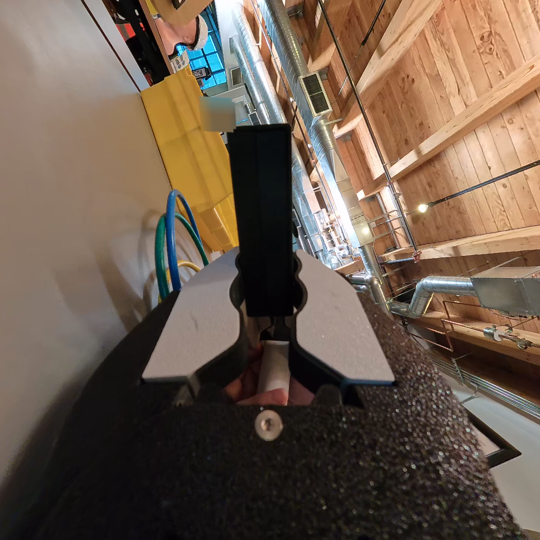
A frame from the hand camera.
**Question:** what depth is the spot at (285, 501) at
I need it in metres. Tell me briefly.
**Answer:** The z-distance from the camera to the spot at (285, 501) is 0.039 m.

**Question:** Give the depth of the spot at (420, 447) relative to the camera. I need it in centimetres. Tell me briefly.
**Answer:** The camera is separated from the spot at (420, 447) by 4.6 cm.

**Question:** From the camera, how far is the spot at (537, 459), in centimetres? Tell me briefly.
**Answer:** Relative to the camera, the spot at (537, 459) sits at a depth of 208.6 cm.

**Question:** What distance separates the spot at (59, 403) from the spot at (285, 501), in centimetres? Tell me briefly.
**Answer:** distance from the spot at (59, 403) to the spot at (285, 501) is roughly 7.5 cm

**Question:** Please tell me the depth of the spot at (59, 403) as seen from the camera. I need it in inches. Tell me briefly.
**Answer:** In camera coordinates, the spot at (59, 403) has a depth of 2.8 in.

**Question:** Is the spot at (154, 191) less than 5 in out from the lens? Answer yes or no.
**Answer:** No.

